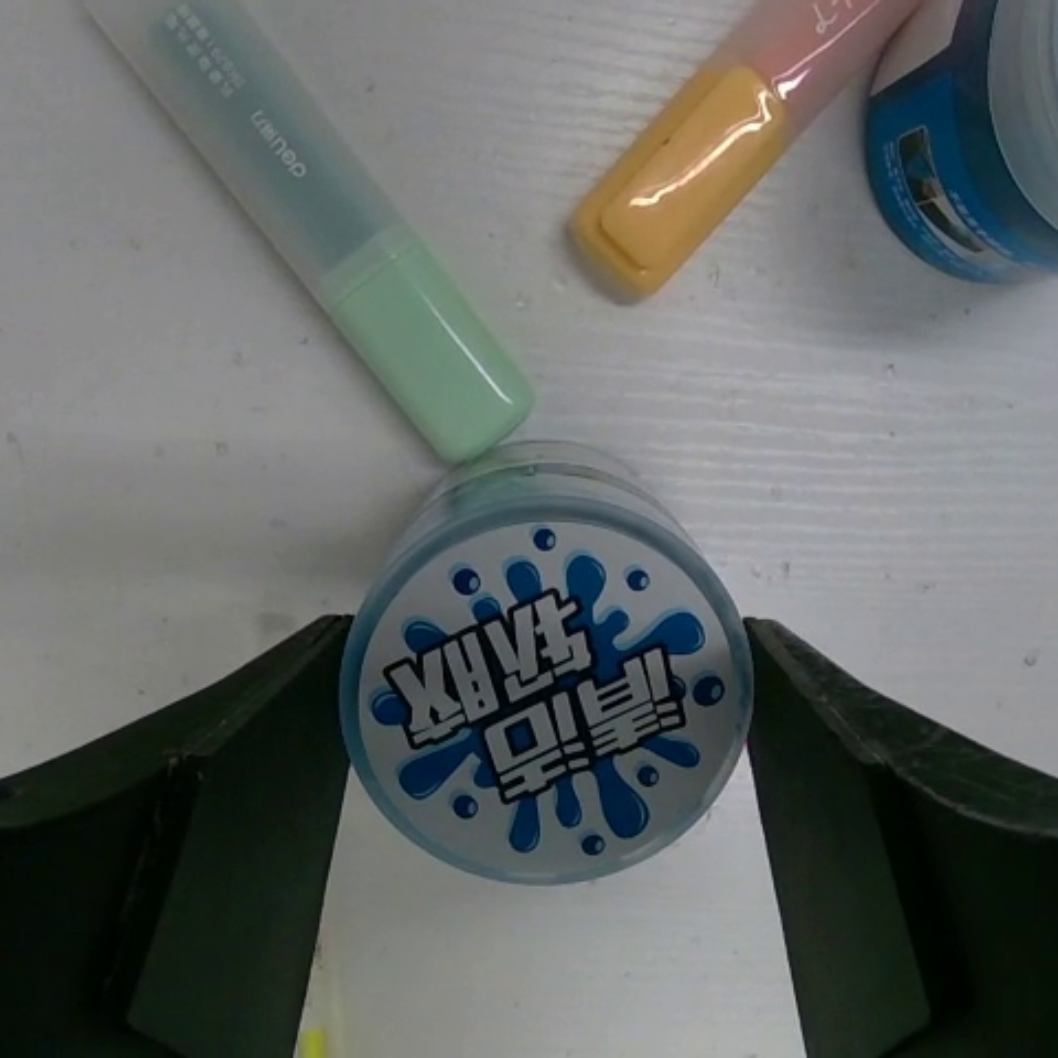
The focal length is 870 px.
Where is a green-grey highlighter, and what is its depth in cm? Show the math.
Location: (214, 71)
Edge pixels: (272, 237), (362, 166)
Span in pixels = √((362 − 272)² + (237 − 166)²) = 115 px
True span ≈ 2.3 cm
Distance from the camera = focal length × true span / span in pixels = 870 × 2.3 / 115 = 17.4 cm
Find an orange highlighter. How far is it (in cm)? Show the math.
Location: (792, 54)
Edge pixels: (695, 76), (781, 155)
Span in pixels = √((781 − 695)² + (155 − 76)²) = 117 px
True span ≈ 2.3 cm
Distance from the camera = focal length × true span / span in pixels = 870 × 2.3 / 117 = 17.1 cm
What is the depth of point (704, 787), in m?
0.14
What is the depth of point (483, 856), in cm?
13.7
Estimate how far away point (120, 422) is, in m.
0.18
